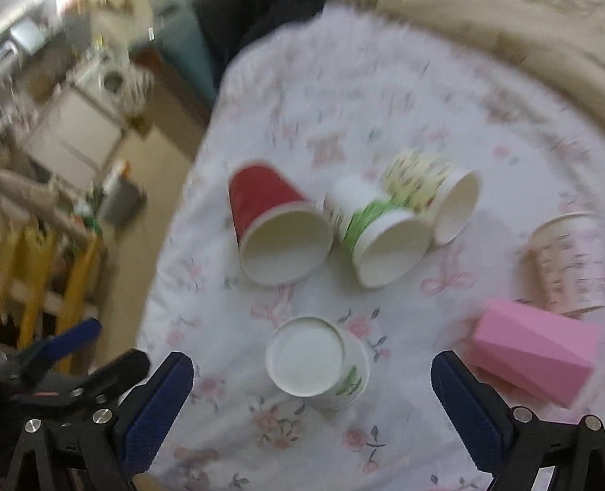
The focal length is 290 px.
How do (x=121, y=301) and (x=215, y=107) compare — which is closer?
(x=215, y=107)

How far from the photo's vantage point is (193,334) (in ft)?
0.947

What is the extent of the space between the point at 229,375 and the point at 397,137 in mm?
327

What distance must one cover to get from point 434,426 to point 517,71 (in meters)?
0.479

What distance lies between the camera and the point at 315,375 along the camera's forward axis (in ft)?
0.543

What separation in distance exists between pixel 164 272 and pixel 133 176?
67.29 inches

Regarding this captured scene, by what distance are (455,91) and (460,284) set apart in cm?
28.7

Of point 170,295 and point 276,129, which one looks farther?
point 276,129

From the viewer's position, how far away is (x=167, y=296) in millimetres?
321

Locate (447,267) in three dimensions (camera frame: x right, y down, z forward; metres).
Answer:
(0.129, 0.017, 0.237)

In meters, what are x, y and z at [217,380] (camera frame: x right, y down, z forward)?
(-0.085, 0.132, 0.258)

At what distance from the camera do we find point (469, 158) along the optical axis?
0.278 metres

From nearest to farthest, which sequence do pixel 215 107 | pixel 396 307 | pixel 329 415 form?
pixel 329 415 → pixel 396 307 → pixel 215 107

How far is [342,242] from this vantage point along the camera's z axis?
229mm

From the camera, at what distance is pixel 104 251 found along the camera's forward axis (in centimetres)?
139.3

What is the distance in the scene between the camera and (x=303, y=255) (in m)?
0.288

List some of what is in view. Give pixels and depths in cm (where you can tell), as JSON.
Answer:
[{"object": "bed sheet", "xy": [418, 453], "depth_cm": 16.5}, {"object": "pink box", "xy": [535, 348], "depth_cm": 13.3}, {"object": "pale printed cup", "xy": [568, 265]}, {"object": "green-banded cup", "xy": [380, 241], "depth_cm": 21.9}, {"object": "red cup", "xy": [270, 232], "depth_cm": 25.9}, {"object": "yellow patterned cup", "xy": [438, 198], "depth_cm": 20.9}]

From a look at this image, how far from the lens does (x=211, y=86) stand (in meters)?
0.539
